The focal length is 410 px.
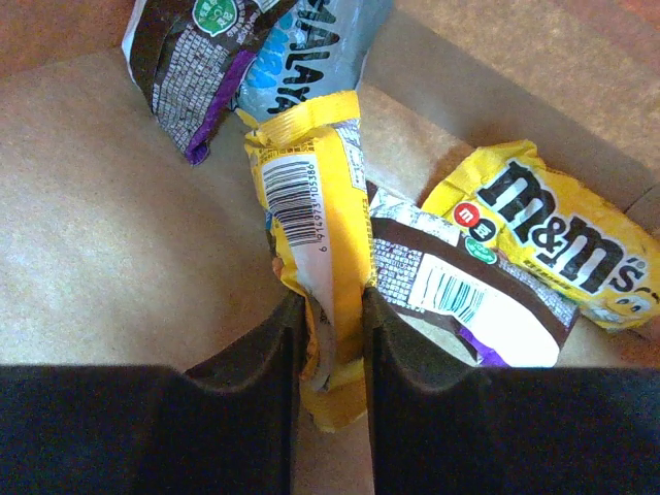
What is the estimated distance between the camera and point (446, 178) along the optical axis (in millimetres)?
188

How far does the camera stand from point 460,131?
19.5 centimetres

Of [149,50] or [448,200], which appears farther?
[448,200]

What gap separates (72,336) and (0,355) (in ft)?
0.067

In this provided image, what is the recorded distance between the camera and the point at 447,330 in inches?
6.62

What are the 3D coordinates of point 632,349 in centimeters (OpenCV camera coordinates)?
(15.7, 5.1, 21.2)

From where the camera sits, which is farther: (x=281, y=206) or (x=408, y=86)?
(x=408, y=86)

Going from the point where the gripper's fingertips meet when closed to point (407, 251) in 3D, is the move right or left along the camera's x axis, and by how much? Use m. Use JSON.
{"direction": "right", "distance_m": 0.031}

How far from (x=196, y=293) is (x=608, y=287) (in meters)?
0.177

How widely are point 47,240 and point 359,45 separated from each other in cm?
14.4

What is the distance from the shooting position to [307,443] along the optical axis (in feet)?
0.483

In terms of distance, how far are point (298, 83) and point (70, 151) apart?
96 mm

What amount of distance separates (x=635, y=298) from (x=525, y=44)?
120mm

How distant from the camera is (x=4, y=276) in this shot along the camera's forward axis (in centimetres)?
13.8

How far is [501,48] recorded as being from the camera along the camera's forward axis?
0.554 ft

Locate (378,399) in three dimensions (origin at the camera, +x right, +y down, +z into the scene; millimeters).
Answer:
(11, 37, 102)

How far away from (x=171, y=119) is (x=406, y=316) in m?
0.122

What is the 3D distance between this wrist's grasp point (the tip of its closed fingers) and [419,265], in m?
0.041

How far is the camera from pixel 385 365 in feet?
0.292

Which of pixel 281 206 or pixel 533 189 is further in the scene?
pixel 533 189

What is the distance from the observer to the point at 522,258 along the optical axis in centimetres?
18.4

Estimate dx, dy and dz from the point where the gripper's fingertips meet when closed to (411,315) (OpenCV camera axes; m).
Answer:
(0.032, 0.009, 0.016)

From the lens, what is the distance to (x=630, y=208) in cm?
19.4

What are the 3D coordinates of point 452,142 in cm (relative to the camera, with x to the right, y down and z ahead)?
(5.6, -5.4, 19.8)

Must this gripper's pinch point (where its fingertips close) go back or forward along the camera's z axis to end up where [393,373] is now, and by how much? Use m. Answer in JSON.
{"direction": "back", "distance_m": 0.073}
